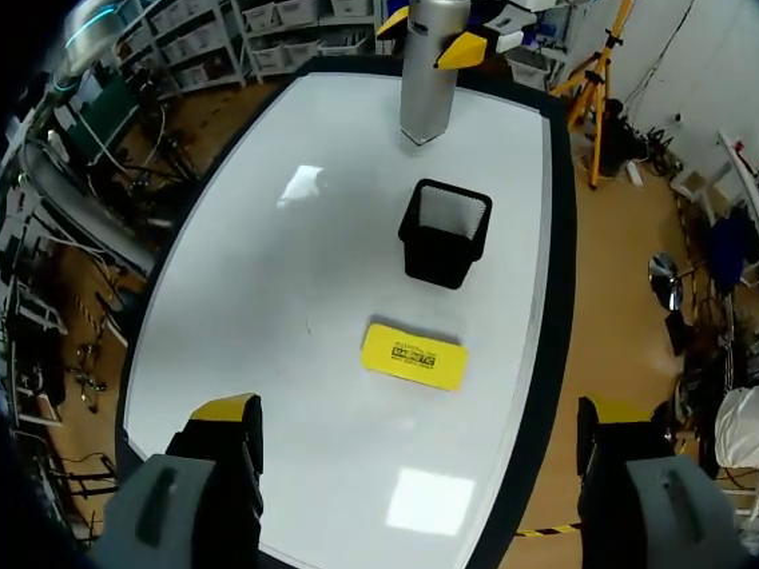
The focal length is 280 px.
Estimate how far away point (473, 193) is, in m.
0.274
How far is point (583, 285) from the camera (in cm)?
121.7
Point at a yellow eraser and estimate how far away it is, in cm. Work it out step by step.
Location: (405, 355)
Edge pixels: (363, 343), (462, 370)
Size in the image = √((462 - 363)² + (370 - 343)²) = 103 px
Physical size ≈ 10.9 cm
Distance = focal length × physical size / size in the image = 280 × 10.9 / 103 = 29.6 cm
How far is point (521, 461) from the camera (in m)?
0.274
